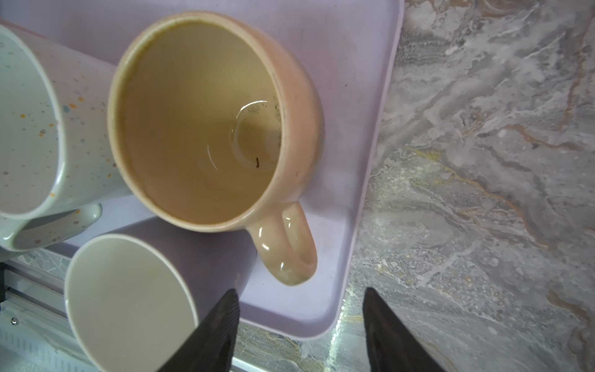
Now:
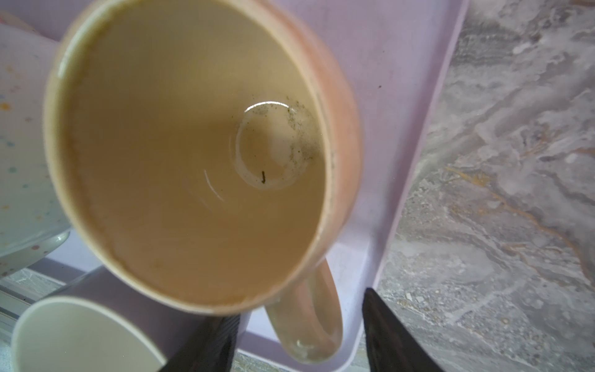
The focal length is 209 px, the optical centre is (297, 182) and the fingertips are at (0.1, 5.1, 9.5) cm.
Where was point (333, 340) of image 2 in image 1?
[309, 268]
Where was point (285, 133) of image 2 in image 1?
[274, 125]
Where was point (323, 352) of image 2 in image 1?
[300, 275]
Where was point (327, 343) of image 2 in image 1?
[303, 269]
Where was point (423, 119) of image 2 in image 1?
[378, 107]
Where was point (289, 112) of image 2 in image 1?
[276, 109]
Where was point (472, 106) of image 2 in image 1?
[419, 97]
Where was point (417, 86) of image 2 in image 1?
[374, 83]
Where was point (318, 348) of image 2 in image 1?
[295, 271]
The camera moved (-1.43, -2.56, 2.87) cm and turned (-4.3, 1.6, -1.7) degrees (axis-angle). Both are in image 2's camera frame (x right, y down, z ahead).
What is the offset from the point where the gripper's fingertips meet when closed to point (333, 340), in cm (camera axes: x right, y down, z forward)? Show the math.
Same point in image 1: (309, 268)
Lens distortion: small
Corrected for the turn = (309, 268) rotated by (4.3, -1.6, 1.7) degrees = (301, 250)
Disparity in y = 250 - 340 = -90 px
Pixels from centre = 250 - 182 = 68 px
Depth = (focal length * move down - pixels from centre * move ahead) / disparity = (209 * (-2.56) - 68 * 2.87) / (-90) = (-535.04 - 195.16) / (-90) = -730.2 / (-90) = 8.1 cm
Right of the camera ~ 1.4 cm
Down from the camera ~ 5.7 cm
From the fingertips = (right, down, depth) - fingertips = (1.4, 5.7, 8.1) - (0.1, 5.1, 9.5) = (1.3, 0.6, -1.4) cm
Between the fingers? yes
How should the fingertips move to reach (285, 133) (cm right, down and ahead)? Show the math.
Same point in image 1: (274, 125)
Lens distortion: small
Corrected for the turn = (274, 125) rotated by (4.3, -1.6, 1.7) degrees = (269, 107)
Disparity in y = 107 - 133 = -26 px
Pixels from centre = 107 - 182 = -75 px
Depth = (focal length * move down - pixels from centre * move ahead) / disparity = (209 * (-2.56) - (-75) * 2.87) / (-26) = (-535.04 - (-215.25)) / (-26) = -319.79 / (-26) = 12.3 cm
Right of the camera ~ -0.7 cm
Down from the camera ~ -2.7 cm
From the fingertips = (right, down, depth) - fingertips = (-0.7, -2.7, 12.3) - (0.1, 5.1, 9.5) = (-0.8, -7.8, 2.8) cm
Between the fingers? no
